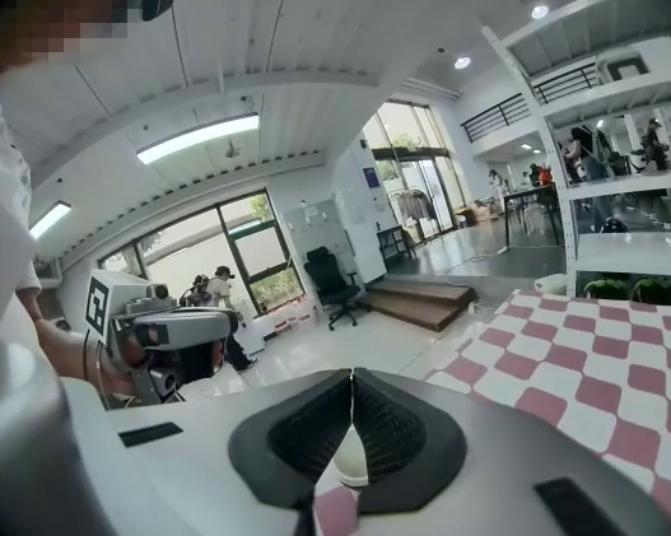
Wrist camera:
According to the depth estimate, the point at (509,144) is four hundred thirty-seven centimetres from the camera.
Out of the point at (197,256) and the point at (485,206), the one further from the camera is the point at (485,206).
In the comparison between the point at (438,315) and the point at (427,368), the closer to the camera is the point at (427,368).
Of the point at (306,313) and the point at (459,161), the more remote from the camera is the point at (459,161).
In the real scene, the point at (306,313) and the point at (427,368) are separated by two hundred twelve centimetres, point to point.
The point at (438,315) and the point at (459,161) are five hundred ninety-six centimetres apart.
